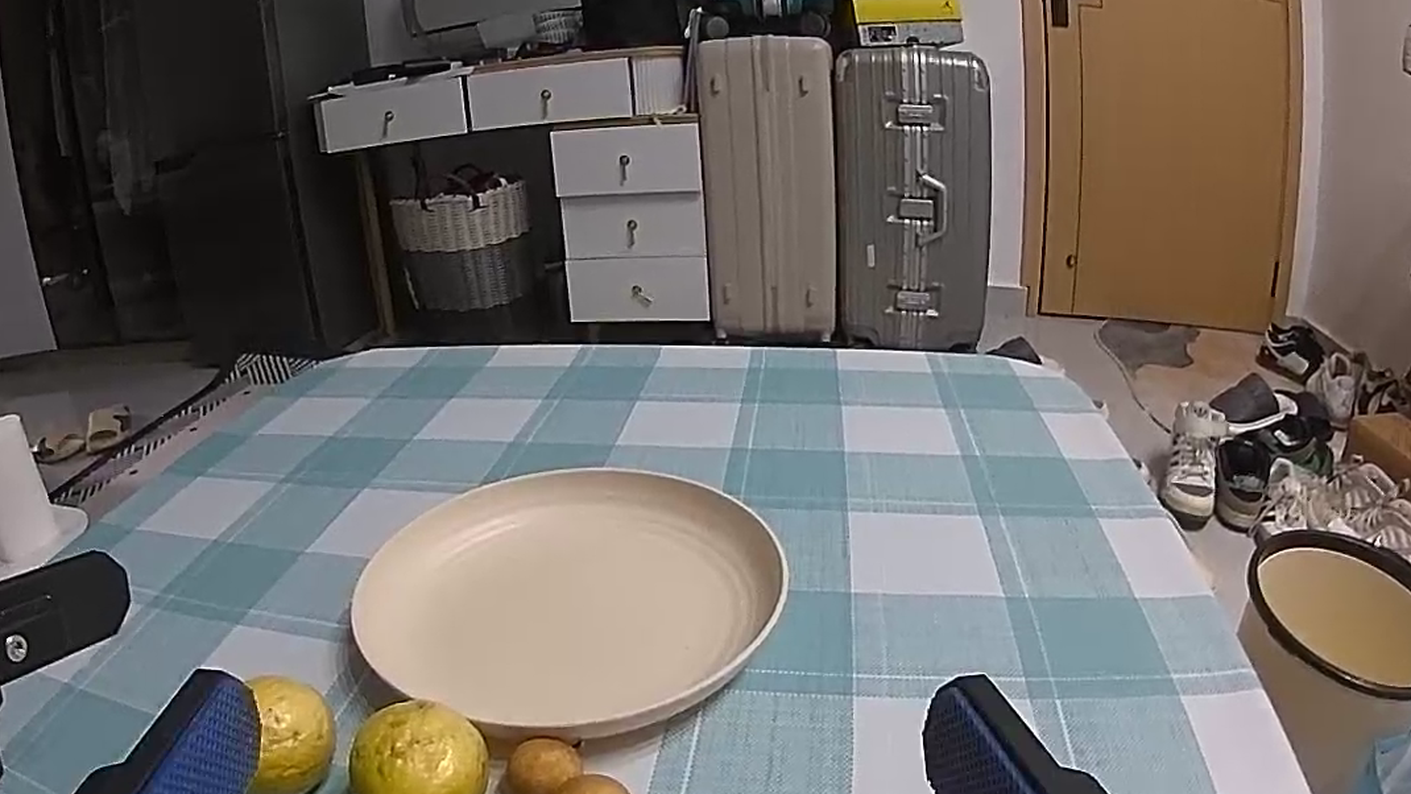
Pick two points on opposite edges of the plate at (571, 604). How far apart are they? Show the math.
Real size ≈ 19.4 cm
Edge pixels: (351, 607), (783, 601)
Apparent size = √((783 − 351)² + (607 − 601)²) = 432 px
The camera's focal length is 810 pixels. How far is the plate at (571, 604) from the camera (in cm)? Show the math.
Depth = focal length × real size / apparent size = 810 × 19.4 / 432 = 36.4 cm
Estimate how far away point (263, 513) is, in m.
0.491
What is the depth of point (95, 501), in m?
1.456
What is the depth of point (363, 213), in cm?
215.0
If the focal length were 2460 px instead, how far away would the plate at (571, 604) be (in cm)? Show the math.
Depth = focal length × real size / apparent size = 2460 × 19.4 / 432 = 110.5 cm
